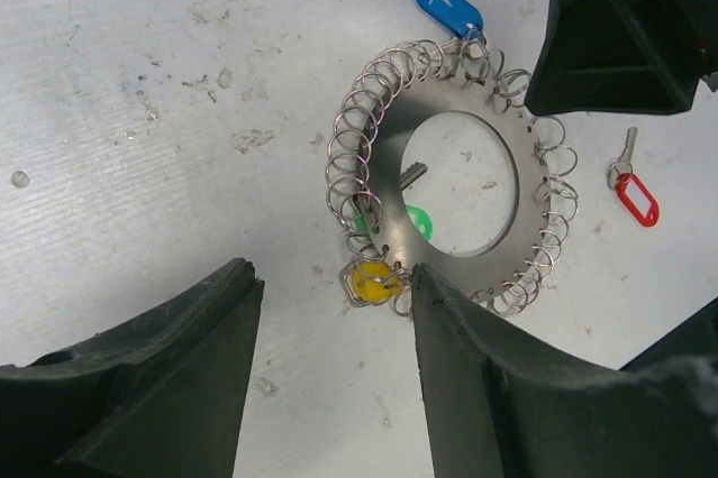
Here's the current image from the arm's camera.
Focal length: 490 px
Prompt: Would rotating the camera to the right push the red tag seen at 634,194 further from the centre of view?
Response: no

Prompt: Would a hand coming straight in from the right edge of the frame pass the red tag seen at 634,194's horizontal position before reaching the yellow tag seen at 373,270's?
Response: yes

